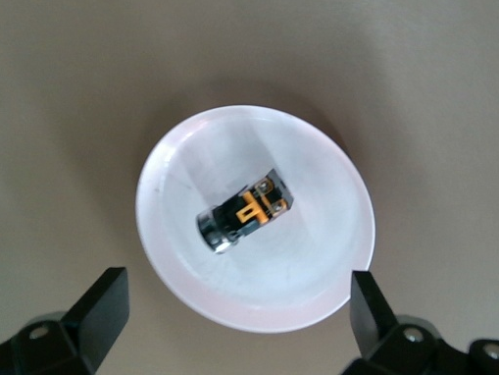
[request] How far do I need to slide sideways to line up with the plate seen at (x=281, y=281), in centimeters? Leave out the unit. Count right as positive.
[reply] 2.3
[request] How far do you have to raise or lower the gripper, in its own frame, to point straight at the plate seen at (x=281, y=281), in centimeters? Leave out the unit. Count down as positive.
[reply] 7.0
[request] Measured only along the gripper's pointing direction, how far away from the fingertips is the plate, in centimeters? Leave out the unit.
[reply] 13.7
